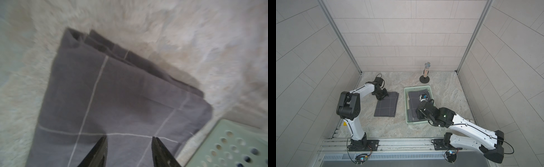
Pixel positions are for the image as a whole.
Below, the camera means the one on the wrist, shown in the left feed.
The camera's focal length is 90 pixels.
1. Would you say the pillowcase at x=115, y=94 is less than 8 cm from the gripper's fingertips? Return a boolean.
True
